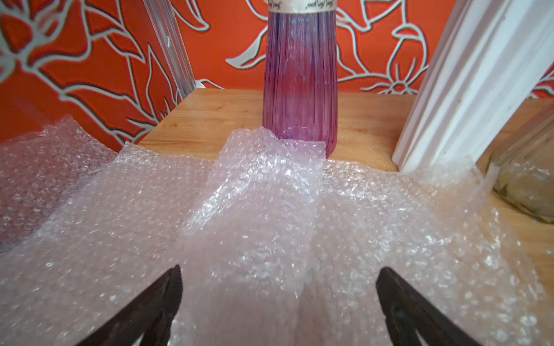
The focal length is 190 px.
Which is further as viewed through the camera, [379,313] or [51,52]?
[51,52]

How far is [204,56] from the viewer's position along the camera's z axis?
0.457 meters

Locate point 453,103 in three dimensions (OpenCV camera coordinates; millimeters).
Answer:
(160, -56, 180)

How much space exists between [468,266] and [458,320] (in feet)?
0.123

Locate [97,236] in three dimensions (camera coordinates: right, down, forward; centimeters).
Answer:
(-18.0, 6.4, 19.1)

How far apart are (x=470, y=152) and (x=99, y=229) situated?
0.387 m

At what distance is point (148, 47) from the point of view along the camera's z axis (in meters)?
0.389

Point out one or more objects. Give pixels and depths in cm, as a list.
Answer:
- white vase (473,90): 16.5 cm
- purple vase (299,90): 20.1 cm

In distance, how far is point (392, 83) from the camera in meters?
0.426

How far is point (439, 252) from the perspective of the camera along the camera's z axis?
0.158 metres

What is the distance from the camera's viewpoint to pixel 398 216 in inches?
7.36

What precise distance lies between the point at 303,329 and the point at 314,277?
33 millimetres

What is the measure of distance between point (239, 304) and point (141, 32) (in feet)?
1.544

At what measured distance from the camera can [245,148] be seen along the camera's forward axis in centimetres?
20.3

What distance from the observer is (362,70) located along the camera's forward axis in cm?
41.9

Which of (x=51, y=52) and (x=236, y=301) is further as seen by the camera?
(x=51, y=52)

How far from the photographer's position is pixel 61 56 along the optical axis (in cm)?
25.9
